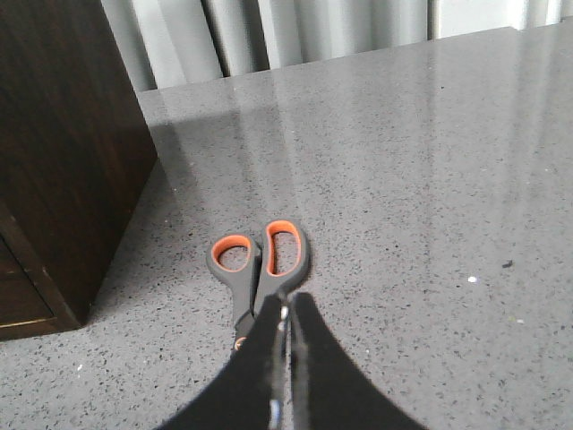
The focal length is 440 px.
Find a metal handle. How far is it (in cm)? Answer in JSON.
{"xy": [273, 282], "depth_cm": 29.4}
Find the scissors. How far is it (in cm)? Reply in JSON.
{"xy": [255, 279], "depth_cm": 30.4}
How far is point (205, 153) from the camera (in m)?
0.500
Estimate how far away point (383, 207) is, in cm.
36.0
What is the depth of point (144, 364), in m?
0.270
